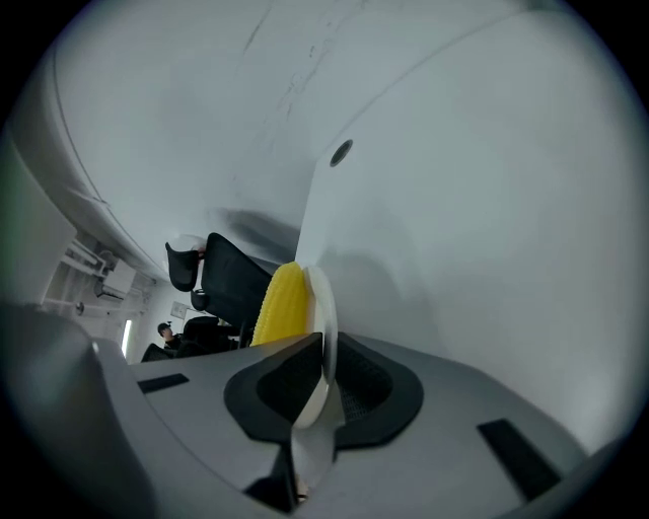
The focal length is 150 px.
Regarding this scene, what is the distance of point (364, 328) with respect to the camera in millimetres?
112

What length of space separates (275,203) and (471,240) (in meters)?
0.640

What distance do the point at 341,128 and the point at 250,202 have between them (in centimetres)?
45.9

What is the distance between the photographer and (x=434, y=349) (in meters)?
0.066

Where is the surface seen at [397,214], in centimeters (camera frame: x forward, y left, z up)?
(12.1, -5.8, 3.8)

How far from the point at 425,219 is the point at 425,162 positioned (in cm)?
6.0

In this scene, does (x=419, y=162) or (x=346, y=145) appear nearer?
(x=419, y=162)

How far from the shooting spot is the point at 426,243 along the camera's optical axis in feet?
0.301

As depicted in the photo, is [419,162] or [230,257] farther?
[230,257]

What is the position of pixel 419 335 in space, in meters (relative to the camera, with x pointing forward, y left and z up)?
(0.076, -0.052, -0.043)

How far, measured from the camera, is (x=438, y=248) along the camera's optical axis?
84 millimetres

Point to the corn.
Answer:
[280,303]

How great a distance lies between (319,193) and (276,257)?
86.0cm

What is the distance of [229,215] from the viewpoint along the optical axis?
67.0 centimetres

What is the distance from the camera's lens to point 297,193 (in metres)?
0.536

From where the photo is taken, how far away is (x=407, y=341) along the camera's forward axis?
0.080 meters

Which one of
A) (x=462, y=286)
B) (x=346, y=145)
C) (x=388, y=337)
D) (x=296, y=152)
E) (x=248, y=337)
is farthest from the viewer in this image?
(x=248, y=337)

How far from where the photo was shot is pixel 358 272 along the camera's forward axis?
5.34 inches
